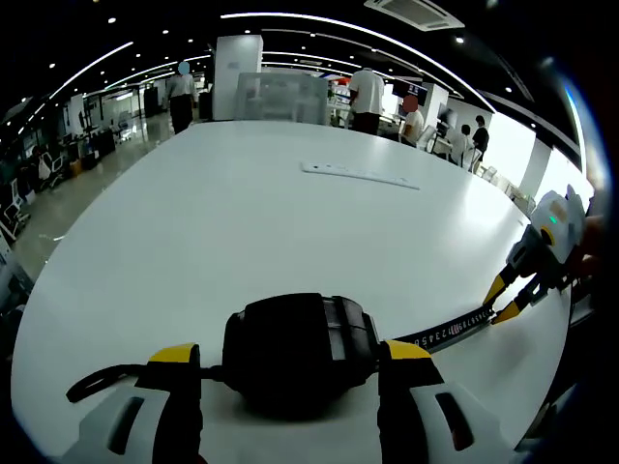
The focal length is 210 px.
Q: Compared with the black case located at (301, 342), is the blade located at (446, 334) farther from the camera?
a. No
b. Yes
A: b
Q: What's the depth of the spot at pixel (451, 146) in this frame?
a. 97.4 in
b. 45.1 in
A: a
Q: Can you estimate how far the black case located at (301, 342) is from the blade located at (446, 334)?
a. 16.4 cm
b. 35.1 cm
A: a
